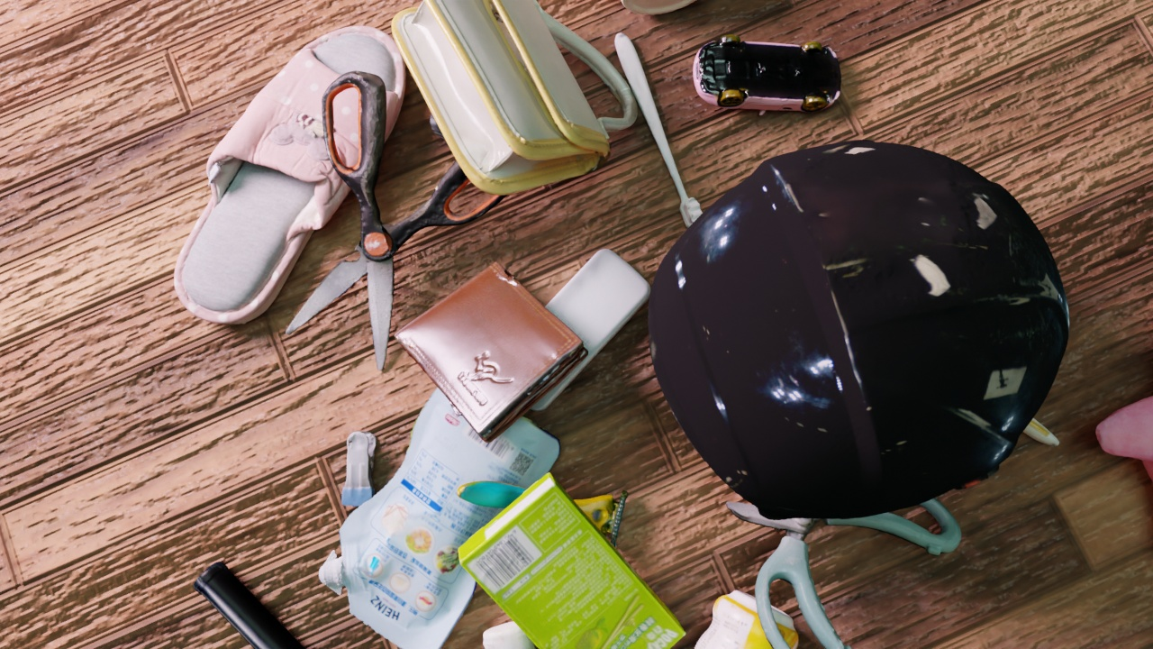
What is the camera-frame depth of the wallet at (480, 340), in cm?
61.4
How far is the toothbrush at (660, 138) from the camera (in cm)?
67.1
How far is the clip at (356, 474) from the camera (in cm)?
63.6
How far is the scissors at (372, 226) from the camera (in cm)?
62.7
